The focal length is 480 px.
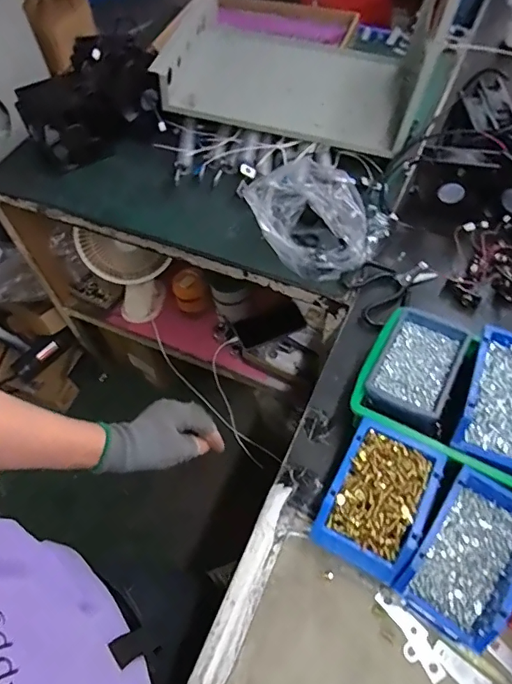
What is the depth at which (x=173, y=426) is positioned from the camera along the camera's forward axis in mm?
529

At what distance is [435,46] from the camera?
71.3 centimetres

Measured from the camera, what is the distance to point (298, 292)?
2.590 feet

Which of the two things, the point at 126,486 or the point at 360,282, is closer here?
the point at 360,282

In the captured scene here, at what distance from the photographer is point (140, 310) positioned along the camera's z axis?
124.5 cm

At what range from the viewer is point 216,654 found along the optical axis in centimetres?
53.2

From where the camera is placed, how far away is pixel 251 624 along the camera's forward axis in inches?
21.55

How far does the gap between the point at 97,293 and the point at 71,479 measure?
21.00 inches

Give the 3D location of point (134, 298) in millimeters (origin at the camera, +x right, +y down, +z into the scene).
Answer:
(-311, -110, 1237)

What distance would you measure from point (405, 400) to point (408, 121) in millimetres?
480

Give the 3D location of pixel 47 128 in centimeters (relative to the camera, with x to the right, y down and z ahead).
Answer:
(-38.3, -39.2, 88.8)

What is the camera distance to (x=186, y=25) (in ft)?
3.240

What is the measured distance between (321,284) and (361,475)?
32.9cm

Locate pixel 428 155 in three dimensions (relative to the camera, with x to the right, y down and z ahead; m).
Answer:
(0.278, -0.299, 0.776)

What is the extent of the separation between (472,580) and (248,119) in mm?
829

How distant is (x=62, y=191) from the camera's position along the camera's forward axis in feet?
2.989

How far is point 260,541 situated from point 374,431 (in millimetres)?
192

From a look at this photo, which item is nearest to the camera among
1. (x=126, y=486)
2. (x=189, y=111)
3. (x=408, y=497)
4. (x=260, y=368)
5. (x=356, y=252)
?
(x=408, y=497)

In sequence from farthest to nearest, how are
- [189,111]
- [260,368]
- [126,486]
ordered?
[126,486]
[260,368]
[189,111]

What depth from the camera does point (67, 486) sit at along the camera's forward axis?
4.411 feet

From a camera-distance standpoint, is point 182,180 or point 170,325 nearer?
point 182,180

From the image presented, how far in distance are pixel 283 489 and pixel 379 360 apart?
20.7 centimetres

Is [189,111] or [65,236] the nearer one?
[189,111]
